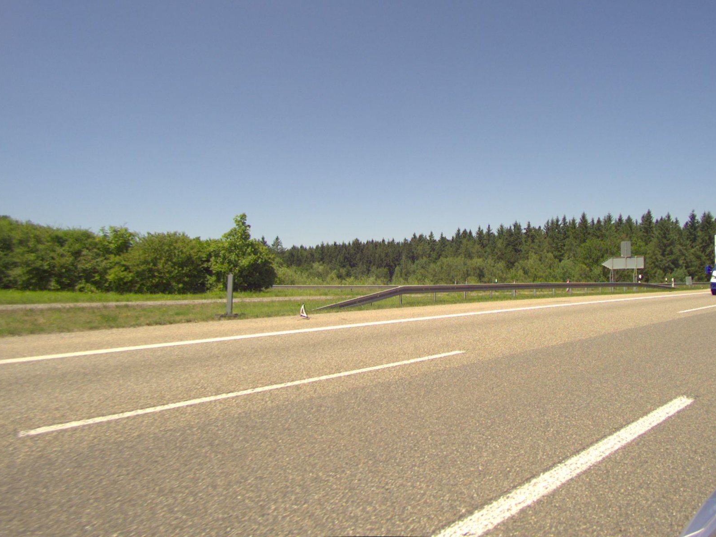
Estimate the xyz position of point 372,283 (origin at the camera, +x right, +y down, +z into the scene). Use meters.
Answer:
(1.70, 1.53, 49.18)

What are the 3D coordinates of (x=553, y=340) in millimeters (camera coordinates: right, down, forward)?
(3935, 1391, 8773)

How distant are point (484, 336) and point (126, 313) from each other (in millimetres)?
10945

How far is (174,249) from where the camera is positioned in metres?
26.9

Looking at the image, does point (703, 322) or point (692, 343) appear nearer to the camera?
point (692, 343)

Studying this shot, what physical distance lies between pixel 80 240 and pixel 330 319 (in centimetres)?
2135

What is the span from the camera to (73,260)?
85.6 ft

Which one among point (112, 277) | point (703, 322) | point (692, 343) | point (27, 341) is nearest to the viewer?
point (692, 343)

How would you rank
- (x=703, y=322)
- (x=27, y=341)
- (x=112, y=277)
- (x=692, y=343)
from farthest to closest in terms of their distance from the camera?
(x=112, y=277)
(x=703, y=322)
(x=27, y=341)
(x=692, y=343)

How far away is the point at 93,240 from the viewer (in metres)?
26.4

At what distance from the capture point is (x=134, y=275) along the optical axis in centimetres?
2636

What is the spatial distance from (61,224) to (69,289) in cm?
593

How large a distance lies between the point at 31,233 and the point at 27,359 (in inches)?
902

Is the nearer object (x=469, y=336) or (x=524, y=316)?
(x=469, y=336)

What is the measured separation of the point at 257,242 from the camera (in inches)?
1073

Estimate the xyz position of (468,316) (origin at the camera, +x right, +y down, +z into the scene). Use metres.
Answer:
(3.29, 1.38, 13.05)

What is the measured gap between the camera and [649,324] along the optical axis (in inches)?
440

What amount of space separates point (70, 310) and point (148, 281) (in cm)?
1092

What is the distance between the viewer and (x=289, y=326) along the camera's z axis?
36.5ft

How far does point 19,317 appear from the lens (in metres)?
12.8

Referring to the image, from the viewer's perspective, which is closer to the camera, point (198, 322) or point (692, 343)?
point (692, 343)

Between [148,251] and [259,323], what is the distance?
56.0 ft

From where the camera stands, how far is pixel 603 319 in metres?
12.2
